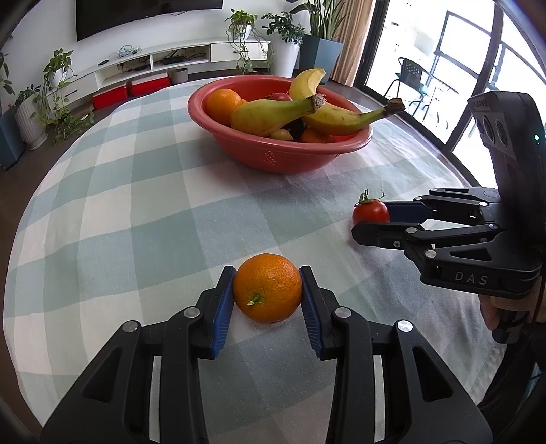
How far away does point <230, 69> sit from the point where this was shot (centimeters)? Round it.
180 cm
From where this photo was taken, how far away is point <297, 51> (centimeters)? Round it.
156 cm
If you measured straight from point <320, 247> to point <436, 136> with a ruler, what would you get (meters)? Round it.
2.41 m
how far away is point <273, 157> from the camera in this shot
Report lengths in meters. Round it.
0.16 m
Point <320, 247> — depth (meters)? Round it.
0.16 m
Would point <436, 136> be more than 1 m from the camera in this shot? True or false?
True
